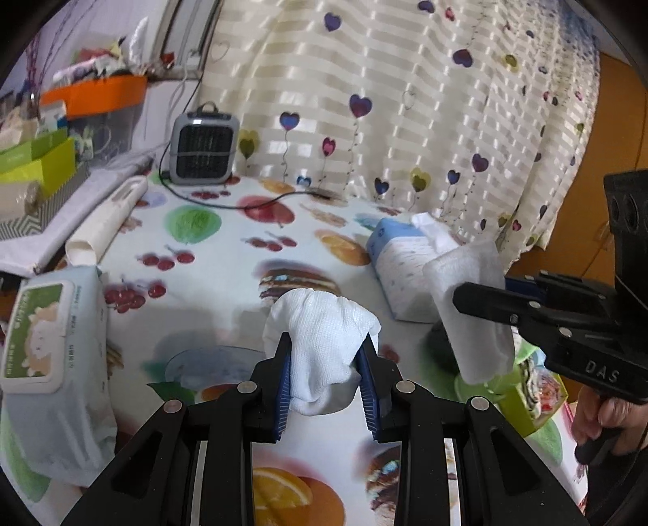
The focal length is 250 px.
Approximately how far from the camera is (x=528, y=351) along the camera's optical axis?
9.06 inches

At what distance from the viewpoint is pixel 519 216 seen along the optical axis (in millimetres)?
786

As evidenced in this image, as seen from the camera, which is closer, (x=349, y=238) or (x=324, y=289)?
(x=324, y=289)

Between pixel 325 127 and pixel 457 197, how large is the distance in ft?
1.699

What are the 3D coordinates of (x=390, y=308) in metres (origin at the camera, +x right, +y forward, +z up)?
(0.081, 0.292, -0.040)

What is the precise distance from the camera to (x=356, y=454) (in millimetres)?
153

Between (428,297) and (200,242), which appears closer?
(428,297)

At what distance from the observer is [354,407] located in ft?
0.605

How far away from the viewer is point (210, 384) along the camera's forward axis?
0.163m

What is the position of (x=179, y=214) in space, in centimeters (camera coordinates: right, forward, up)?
(-20.8, 31.1, 8.8)

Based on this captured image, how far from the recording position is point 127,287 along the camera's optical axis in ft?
0.639

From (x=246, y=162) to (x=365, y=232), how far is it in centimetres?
34.1

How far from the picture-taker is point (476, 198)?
2.450ft

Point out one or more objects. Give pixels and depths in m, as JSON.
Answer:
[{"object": "bunched white knit cloth", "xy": [319, 336], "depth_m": 0.101}, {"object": "grey fan heater", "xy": [202, 147], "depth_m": 0.342}]

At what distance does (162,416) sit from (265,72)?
600 mm

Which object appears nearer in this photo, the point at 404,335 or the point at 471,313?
the point at 471,313

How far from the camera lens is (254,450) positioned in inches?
5.37

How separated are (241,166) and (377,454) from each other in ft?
1.992
